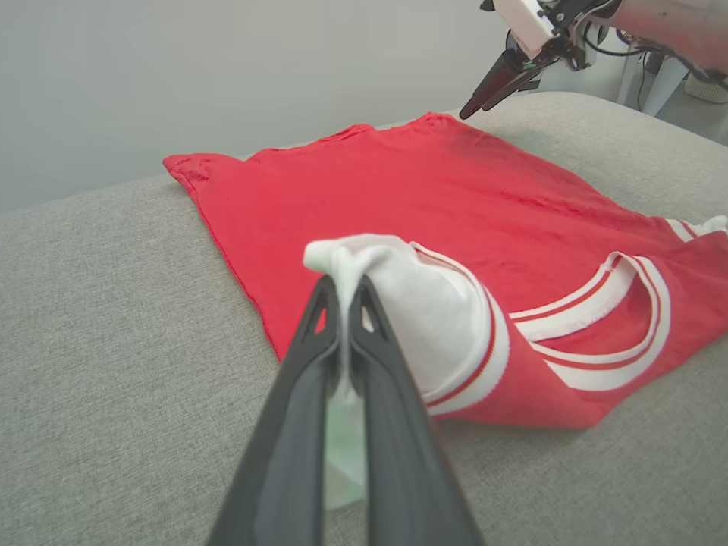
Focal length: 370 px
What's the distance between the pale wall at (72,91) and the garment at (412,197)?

The distance is about 0.475 meters.

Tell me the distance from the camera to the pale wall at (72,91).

0.437 meters or so.

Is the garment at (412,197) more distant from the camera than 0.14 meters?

yes

